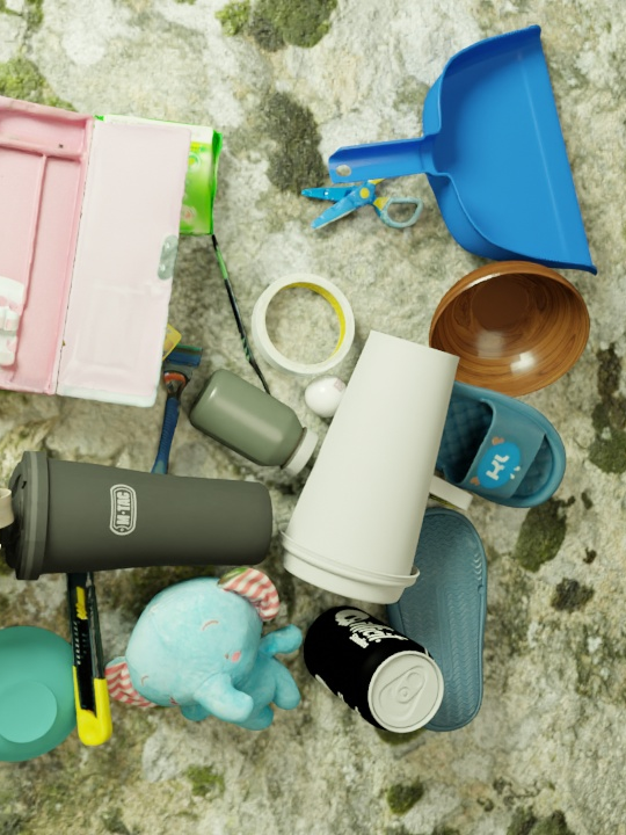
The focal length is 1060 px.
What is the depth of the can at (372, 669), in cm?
96.2
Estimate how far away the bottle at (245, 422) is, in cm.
94.3
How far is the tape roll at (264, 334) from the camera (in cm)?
96.8
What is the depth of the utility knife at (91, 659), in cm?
92.5
